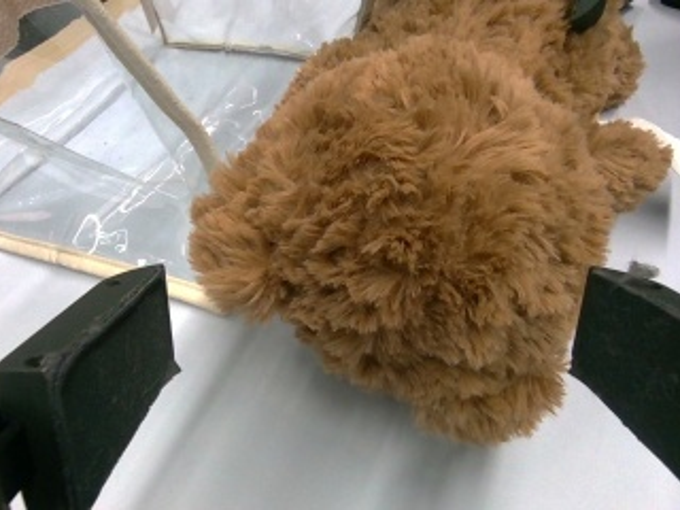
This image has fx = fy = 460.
The point at (353, 173) further away than the point at (661, 413)? Answer in JSON.
Answer: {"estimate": true}
Which sits closer to the camera, the point at (368, 234) or the point at (122, 147), in this frame? Answer in JSON.
Answer: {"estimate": "point at (368, 234)"}
Is the point at (15, 73) or is the point at (545, 345) the farther one from the camera? Answer in JSON.
Answer: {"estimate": "point at (15, 73)"}
Give me the range from the camera to the point at (247, 60). Measure in inches. Answer in JSON.
Answer: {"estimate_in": 15.2}
Length of the straight line joining the point at (661, 413) and the point at (247, 60) (inches)? Answer in JSON.
Answer: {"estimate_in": 15.3}
